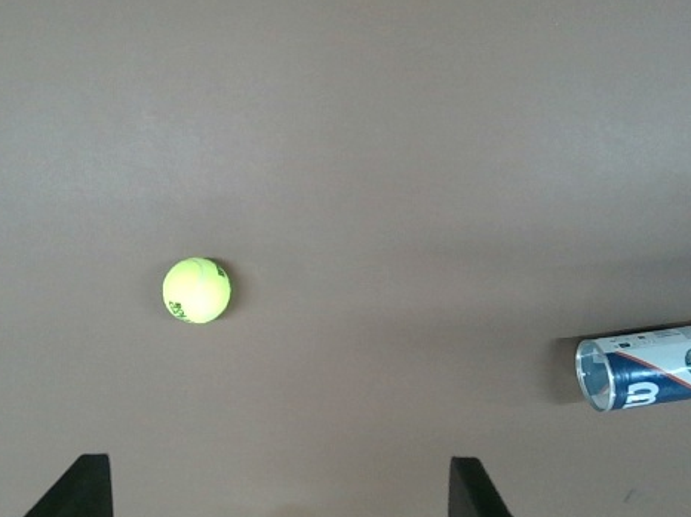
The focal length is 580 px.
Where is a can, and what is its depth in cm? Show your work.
Location: (682, 363)
Endpoints: (677, 327), (687, 399)
Apparent span = sqrt((687 - 677)^2 + (399 - 327)^2) = 73 px
Real span ≈ 7.3 cm
Depth = focal length * real span / apparent span = 580 * 7.3 / 73 = 58.0 cm
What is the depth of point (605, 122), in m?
0.603
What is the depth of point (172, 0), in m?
0.588
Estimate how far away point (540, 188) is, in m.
0.613
